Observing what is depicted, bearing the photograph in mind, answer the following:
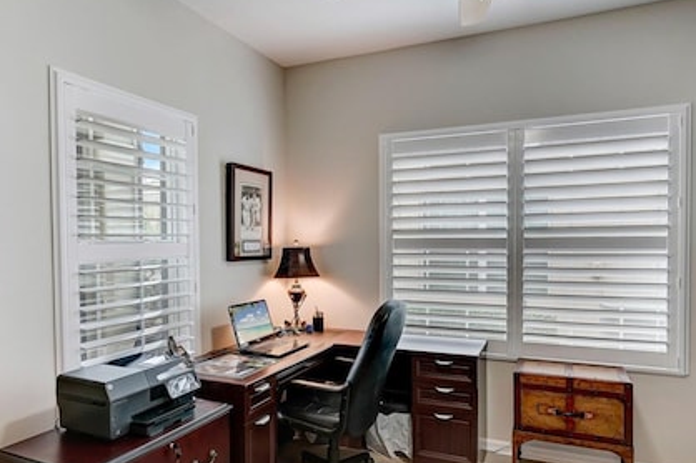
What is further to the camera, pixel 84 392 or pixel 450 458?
pixel 450 458

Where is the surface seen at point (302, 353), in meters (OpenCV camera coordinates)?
(-0.28, 0.75, 2.92)

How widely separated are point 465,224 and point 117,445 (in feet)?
8.27

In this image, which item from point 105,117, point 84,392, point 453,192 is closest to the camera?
point 84,392

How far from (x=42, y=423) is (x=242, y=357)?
107 cm

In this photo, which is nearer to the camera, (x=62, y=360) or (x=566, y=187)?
(x=62, y=360)

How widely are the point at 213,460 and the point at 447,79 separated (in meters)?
2.83

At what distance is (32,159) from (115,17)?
0.88 metres

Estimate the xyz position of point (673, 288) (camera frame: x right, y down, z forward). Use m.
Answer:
(1.92, 0.34, 2.93)

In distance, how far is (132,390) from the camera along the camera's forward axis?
5.95ft

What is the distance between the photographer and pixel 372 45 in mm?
3582

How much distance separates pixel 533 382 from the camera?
2.86 meters

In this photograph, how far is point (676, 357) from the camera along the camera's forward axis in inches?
114

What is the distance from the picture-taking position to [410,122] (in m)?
3.62

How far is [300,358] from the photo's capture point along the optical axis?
281 cm

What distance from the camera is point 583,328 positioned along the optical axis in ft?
10.2

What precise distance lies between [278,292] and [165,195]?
4.45ft

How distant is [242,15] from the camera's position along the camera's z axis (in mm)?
3061

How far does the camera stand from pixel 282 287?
384 centimetres

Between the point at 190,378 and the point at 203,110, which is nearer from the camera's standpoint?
the point at 190,378

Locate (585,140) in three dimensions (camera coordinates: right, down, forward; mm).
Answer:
(1479, -561, 3120)

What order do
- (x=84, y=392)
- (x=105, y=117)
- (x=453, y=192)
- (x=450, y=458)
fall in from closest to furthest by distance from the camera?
(x=84, y=392) → (x=105, y=117) → (x=450, y=458) → (x=453, y=192)

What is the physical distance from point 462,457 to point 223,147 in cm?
246
